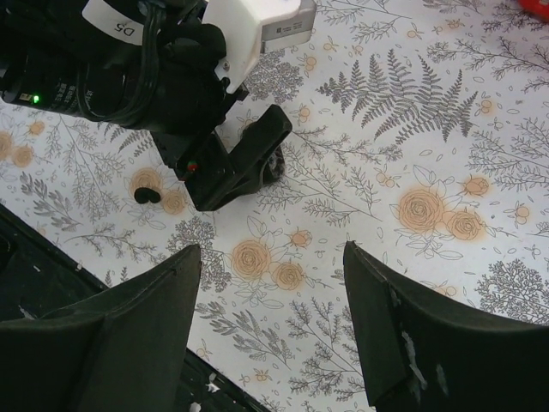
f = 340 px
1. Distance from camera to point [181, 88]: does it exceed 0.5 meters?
no
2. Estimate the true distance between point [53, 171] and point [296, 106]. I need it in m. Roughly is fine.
0.30 meters
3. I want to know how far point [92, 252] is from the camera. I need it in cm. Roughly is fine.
37 centimeters
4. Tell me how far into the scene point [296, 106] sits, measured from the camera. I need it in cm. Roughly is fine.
36 centimeters
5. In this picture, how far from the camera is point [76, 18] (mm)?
152 millimeters
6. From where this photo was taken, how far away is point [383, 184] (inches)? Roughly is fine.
13 inches
